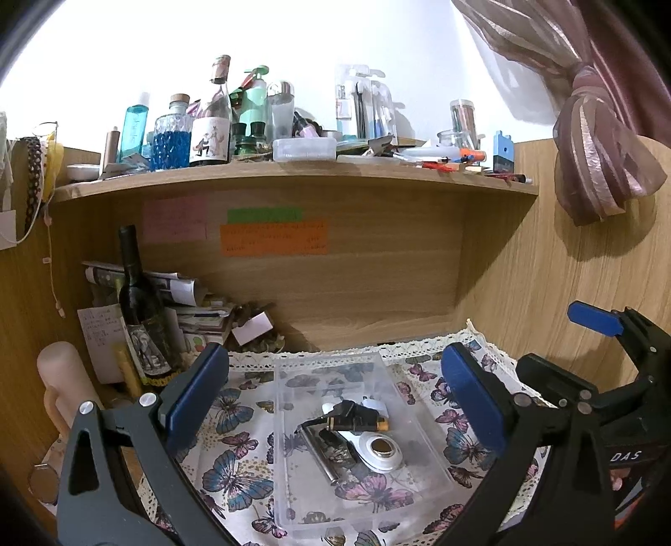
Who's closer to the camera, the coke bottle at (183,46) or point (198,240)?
not visible
Tell me: the wooden shelf at (291,173) or point (413,332), which is nearer the camera?
the wooden shelf at (291,173)
At which pixel can you see a butterfly-print cloth, and how far away, in metres?
(235,474), 0.217m
From point (534,183), how far is point (275,170)?
0.402m
